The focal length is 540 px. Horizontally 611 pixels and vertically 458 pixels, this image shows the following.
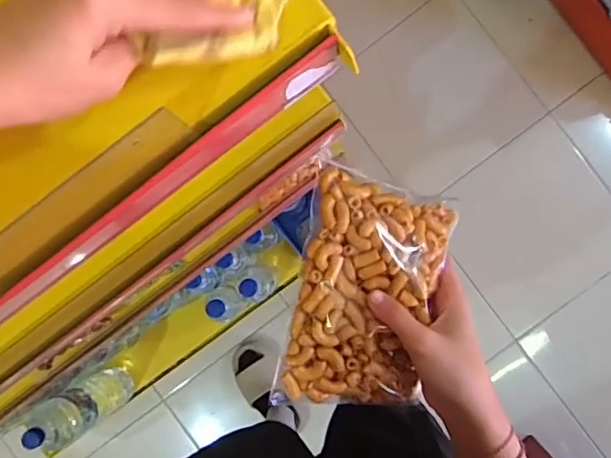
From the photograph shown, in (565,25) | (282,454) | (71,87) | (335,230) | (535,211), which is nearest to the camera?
(71,87)

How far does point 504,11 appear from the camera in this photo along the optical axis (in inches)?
54.95

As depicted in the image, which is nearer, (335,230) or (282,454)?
(335,230)

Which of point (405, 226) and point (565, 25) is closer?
point (405, 226)

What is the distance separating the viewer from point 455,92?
146.9cm

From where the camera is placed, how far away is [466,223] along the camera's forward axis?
1616 millimetres

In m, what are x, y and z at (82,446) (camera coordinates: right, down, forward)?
(-0.588, 0.575, 1.439)

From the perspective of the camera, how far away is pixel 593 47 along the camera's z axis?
4.250 ft

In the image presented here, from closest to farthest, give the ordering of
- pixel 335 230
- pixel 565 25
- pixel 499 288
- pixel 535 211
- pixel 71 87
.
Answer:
pixel 71 87 < pixel 335 230 < pixel 565 25 < pixel 535 211 < pixel 499 288

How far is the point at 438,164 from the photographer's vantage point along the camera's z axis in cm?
154.3

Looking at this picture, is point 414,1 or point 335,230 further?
point 414,1

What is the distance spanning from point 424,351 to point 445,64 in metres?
1.255

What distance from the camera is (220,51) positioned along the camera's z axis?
0.281 m

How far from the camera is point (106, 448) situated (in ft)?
4.755

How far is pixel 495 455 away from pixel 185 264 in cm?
56.2

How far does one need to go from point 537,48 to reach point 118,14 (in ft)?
4.611

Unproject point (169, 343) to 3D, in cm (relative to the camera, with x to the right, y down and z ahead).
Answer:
(-30.4, 25.6, 121.5)

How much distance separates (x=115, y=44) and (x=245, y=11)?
0.069 m

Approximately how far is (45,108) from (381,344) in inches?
10.69

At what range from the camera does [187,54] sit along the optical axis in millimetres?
275

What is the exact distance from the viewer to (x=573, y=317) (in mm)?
1519

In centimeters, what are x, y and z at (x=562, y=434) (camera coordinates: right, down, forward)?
(71.3, 57.2, 146.4)

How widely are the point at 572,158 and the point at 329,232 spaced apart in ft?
3.839
